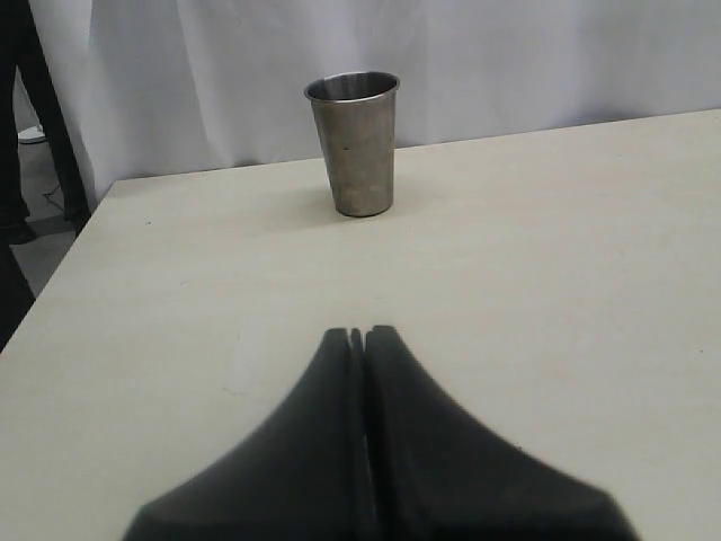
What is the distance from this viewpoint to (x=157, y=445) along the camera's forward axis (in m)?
0.33

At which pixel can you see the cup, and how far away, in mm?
(355,140), 487 mm

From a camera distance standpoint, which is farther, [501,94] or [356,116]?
[501,94]

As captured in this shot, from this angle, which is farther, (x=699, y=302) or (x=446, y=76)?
(x=446, y=76)

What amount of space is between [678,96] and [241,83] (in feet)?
1.70

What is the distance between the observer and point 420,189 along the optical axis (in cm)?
57.3

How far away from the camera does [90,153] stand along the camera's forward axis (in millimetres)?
644

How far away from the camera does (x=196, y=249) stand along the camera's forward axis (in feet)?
1.66

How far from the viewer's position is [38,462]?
1.053ft

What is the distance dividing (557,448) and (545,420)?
18 mm

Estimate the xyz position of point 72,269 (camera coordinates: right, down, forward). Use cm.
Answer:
(-25.2, 2.2, 49.4)

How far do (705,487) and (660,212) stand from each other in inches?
11.23

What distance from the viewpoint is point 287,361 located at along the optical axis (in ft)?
1.23

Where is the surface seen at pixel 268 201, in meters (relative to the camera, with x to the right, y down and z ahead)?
(-0.093, -0.046, 0.577)

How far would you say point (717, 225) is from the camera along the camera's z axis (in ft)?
1.57

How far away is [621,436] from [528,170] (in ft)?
1.12

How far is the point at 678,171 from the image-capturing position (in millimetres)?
563
